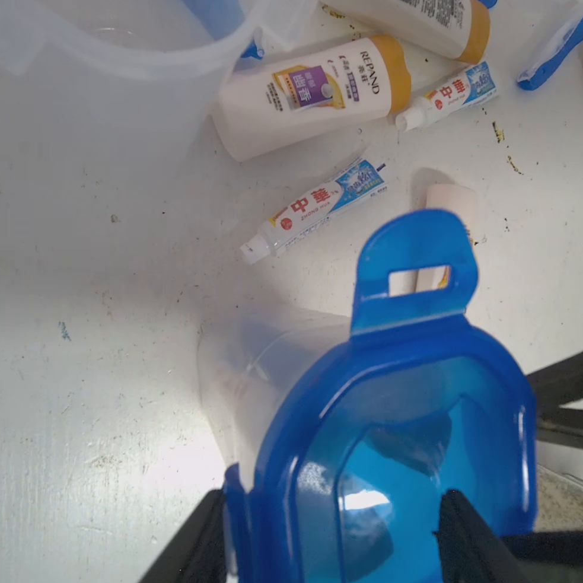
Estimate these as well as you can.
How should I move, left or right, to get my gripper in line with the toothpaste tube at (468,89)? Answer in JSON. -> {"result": "right"}
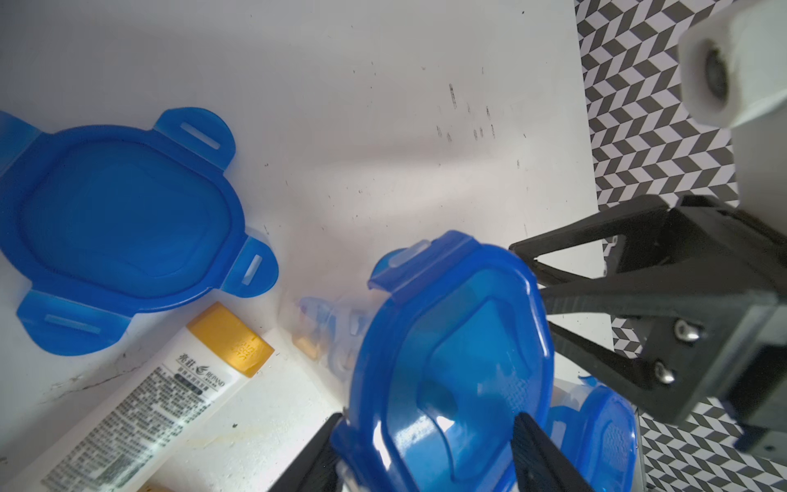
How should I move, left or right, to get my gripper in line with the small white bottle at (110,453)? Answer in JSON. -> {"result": "left"}
